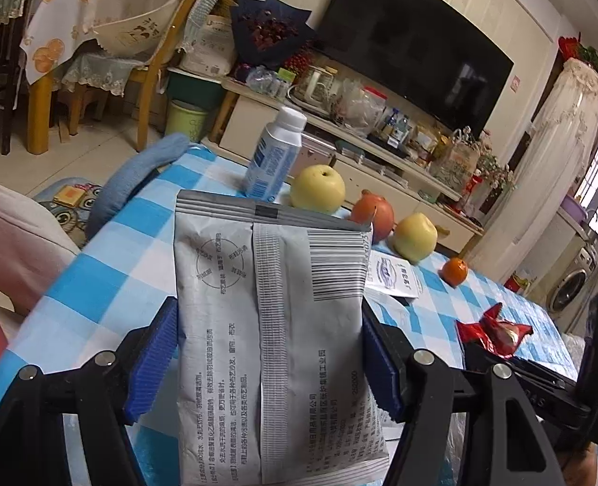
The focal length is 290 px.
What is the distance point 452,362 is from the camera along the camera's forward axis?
32.2 cm

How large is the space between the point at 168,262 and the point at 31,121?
122.3 cm

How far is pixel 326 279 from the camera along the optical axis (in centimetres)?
10.8

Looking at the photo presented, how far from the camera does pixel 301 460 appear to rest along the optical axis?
86 millimetres

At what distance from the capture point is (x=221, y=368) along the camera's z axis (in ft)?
0.32

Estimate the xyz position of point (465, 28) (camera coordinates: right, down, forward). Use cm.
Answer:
(107.0, -125.5, 117.7)

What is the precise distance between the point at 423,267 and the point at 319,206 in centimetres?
23.4

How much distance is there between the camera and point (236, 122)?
1291mm

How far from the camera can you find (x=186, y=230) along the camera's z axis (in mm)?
108

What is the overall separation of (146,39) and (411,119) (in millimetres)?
1494

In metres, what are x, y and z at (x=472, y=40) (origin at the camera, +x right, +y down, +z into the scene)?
(1.127, -1.194, 1.218)

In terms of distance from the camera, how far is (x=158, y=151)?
0.37m

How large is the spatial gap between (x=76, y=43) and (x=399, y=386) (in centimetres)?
133.3

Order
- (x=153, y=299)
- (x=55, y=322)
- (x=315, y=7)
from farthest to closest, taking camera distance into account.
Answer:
(x=315, y=7) > (x=153, y=299) > (x=55, y=322)

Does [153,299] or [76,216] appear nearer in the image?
[153,299]

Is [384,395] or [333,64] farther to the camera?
[333,64]

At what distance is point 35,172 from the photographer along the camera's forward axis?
77.6 cm

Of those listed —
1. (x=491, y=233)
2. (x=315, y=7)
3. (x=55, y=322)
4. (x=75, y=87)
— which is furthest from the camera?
(x=491, y=233)

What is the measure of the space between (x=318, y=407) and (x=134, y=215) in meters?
0.27

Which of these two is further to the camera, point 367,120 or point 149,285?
point 367,120

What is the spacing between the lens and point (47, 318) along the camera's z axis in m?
0.14

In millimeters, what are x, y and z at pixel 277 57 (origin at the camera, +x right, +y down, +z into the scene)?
(-82, -915, 1224)

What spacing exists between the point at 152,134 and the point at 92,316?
60.24 inches
